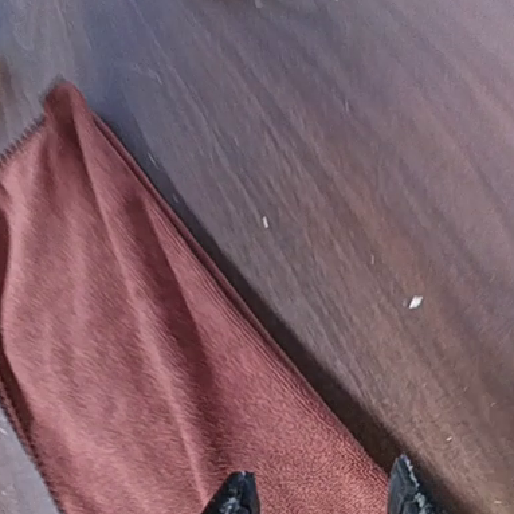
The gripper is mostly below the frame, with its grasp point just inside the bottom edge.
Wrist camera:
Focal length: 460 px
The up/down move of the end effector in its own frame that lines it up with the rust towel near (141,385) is 4.6 centimeters down.
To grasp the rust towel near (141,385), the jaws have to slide left.
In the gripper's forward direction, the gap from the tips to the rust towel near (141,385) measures 8.7 centimeters.
